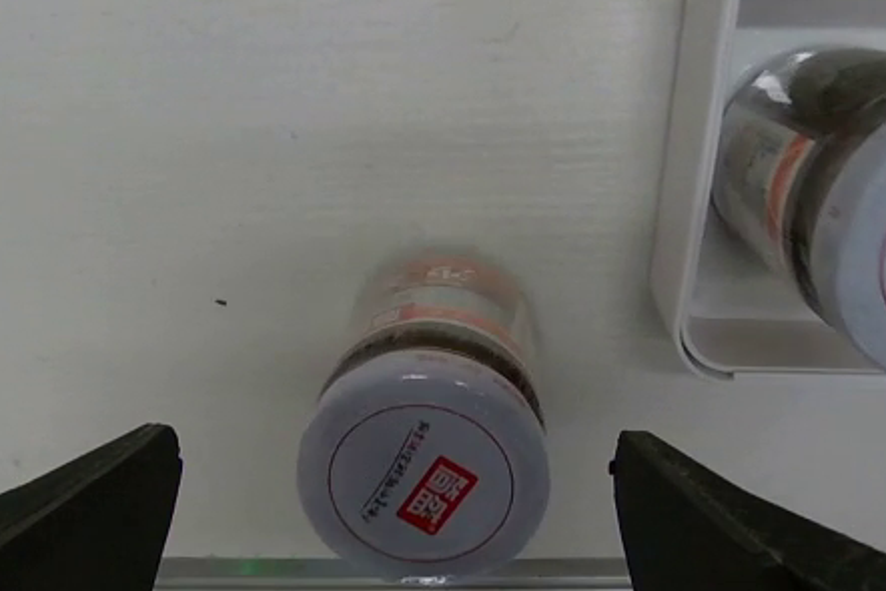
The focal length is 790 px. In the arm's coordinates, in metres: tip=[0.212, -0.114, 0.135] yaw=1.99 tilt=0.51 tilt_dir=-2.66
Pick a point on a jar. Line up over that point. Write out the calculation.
Jar: pixel (423, 471)
Spot straight below the gripper: (402, 385)
Offset right in the image ~ 0.005 m
Offset up in the image ~ -0.022 m
Image right, in the arm's axes = (cos(yaw), sin(yaw)) = (cos(1.99), sin(1.99)) = (-0.407, 0.913)
Image up, in the arm's axes = (-sin(yaw), cos(yaw)) = (-0.913, -0.407)
Move = offset right * image right + offset up * image up = 0.005 * (-0.407, 0.913) + (-0.022) * (-0.913, -0.407) = (0.018, 0.014) m
New position = tip + move = (0.212, -0.114) + (0.018, 0.014) = (0.230, -0.100) m
Distance to move = sqrt(0.018**2 + 0.014**2) = 0.023 m
Lined up before the move (within 0.02 m)? 0.023 >= 0.02, so no
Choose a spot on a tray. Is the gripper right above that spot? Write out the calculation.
Tray: pixel (690, 111)
Spot straight below the gripper: (402, 385)
Offset right in the image ~ 0.075 m
Offset up in the image ~ 0.054 m
Image right, in the arm's axes = (cos(yaw), sin(yaw)) = (cos(1.99), sin(1.99)) = (-0.407, 0.913)
Image up, in the arm's axes = (-sin(yaw), cos(yaw)) = (-0.913, -0.407)
Move = offset right * image right + offset up * image up = 0.075 * (-0.407, 0.913) + 0.054 * (-0.913, -0.407) = (-0.080, 0.046) m
New position = tip + move = (0.212, -0.114) + (-0.080, 0.046) = (0.132, -0.068) m
Distance to move = sqrt((-0.080)**2 + 0.046**2) = 0.092 m
Lined up (within 0.02 m)? 0.092 >= 0.02, so no
